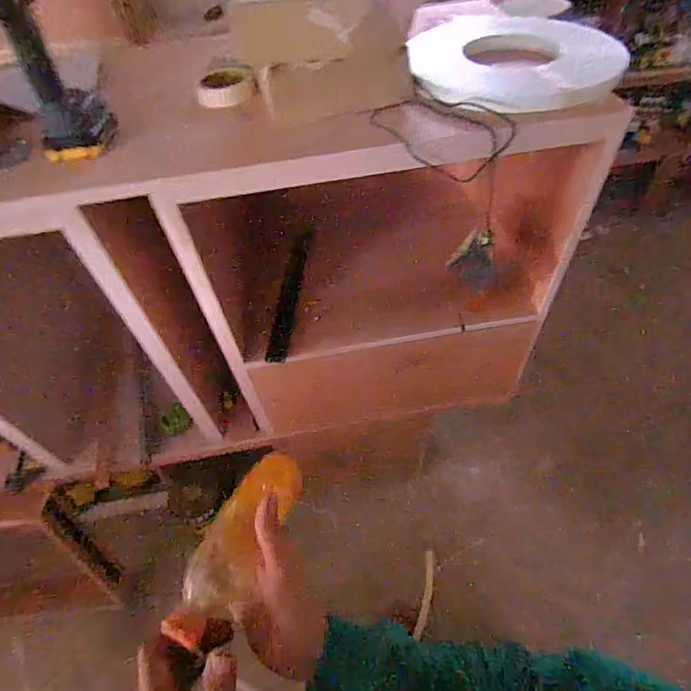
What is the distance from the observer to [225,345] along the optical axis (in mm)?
836

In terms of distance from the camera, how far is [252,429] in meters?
1.11

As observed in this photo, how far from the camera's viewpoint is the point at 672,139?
2.01m

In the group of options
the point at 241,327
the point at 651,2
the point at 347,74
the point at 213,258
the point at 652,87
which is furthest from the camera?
the point at 652,87

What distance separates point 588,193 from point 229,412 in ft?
2.86

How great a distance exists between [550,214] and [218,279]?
590mm

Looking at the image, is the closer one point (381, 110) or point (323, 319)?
point (381, 110)

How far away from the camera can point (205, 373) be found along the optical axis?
99.4 cm

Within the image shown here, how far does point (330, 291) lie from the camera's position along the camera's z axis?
0.81 meters

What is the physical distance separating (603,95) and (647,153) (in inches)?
71.95

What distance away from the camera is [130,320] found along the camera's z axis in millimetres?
784

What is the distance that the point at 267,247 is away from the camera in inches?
29.70

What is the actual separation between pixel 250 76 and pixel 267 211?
214mm

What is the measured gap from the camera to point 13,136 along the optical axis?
0.68m

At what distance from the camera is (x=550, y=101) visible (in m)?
0.63

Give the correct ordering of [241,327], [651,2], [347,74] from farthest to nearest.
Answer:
1. [651,2]
2. [241,327]
3. [347,74]

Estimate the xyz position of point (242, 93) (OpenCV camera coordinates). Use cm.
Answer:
(-16.8, -40.8, 71.6)

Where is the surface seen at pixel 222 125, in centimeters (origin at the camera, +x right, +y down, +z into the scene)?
(-20.6, -36.5, 73.3)

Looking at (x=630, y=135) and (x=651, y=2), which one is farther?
(x=630, y=135)

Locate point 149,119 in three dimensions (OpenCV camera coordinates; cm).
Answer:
(-48.1, -55.3, 108.1)

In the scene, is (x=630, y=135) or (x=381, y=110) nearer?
(x=381, y=110)

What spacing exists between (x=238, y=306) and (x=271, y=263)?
0.10 metres

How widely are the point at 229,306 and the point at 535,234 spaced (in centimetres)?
57.4
